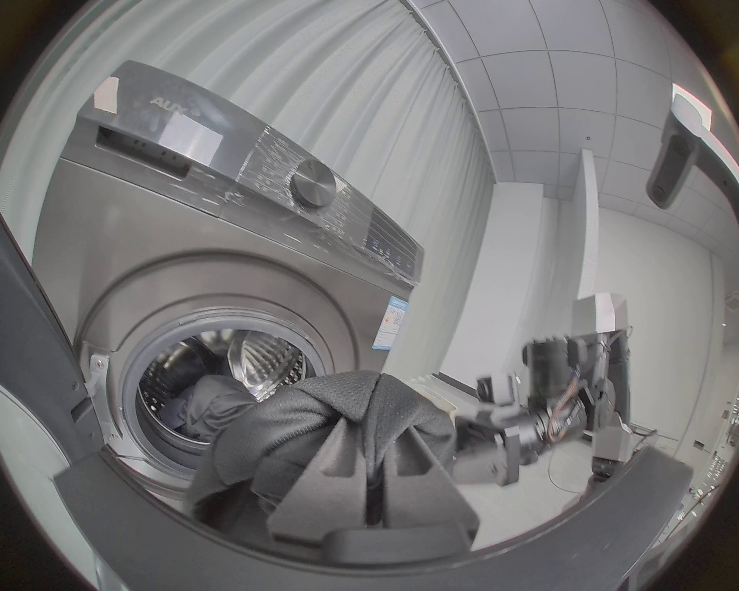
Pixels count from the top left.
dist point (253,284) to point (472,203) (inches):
90.1
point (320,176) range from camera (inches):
8.7
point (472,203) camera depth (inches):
74.1
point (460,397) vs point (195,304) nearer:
point (195,304)
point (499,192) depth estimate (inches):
92.7
